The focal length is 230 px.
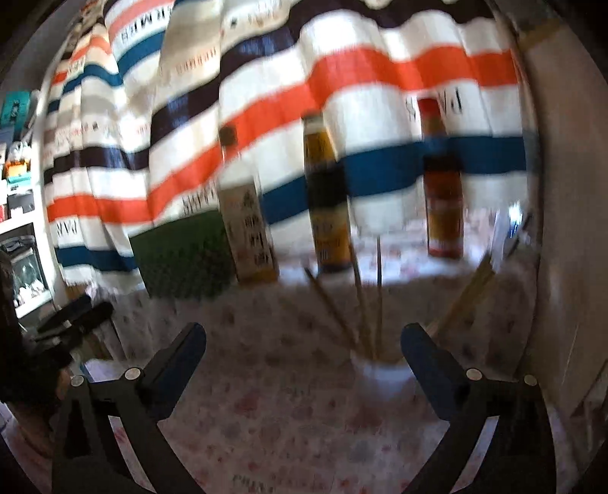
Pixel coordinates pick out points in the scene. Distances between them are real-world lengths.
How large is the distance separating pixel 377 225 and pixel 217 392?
0.359 m

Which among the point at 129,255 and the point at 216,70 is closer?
the point at 216,70

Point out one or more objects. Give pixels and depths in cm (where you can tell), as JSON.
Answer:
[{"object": "wall", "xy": [562, 228]}, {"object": "small white cup", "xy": [380, 371], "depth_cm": 21.3}]

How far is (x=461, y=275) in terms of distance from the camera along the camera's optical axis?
276mm

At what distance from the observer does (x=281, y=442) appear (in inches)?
8.92

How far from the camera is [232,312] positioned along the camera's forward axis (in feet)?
1.212

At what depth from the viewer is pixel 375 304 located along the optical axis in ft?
1.038

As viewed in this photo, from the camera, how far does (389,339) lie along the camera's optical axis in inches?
11.41

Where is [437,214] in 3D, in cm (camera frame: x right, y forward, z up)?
(19.6, 30.0, 6.2)

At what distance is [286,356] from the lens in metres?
0.379

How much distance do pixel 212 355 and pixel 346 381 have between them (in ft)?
0.898

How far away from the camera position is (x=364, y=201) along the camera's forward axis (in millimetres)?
280

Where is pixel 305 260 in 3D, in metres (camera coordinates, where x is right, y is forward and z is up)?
(0.003, 0.430, -0.008)

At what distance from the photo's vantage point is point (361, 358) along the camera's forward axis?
0.756 feet

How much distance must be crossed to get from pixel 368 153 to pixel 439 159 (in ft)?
0.410

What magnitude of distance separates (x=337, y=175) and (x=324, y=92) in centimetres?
12.1

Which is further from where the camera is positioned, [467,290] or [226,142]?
[226,142]
